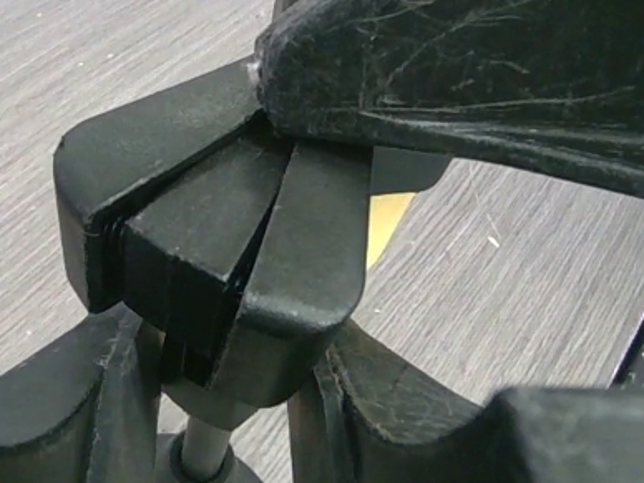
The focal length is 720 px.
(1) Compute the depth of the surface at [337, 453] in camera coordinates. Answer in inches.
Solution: 2.5 inches.
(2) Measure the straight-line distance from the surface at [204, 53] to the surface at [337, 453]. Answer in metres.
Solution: 0.465 metres.
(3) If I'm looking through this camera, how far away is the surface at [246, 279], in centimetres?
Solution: 8.0 centimetres.
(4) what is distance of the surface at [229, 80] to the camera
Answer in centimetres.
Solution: 9.6 centimetres.
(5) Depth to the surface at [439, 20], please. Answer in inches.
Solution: 3.1 inches.
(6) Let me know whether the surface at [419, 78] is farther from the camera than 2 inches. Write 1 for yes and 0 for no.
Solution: 1
